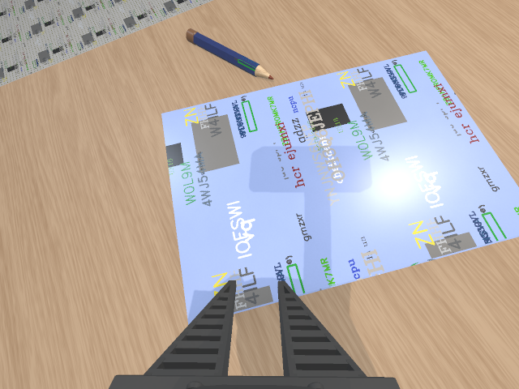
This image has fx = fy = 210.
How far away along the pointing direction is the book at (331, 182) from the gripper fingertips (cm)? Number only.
4.2
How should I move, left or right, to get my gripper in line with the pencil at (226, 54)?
left
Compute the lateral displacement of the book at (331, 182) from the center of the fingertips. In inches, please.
right by 1.8
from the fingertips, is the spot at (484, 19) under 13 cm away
No
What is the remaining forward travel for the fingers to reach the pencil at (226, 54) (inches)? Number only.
5.8
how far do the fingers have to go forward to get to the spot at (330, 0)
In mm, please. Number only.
207
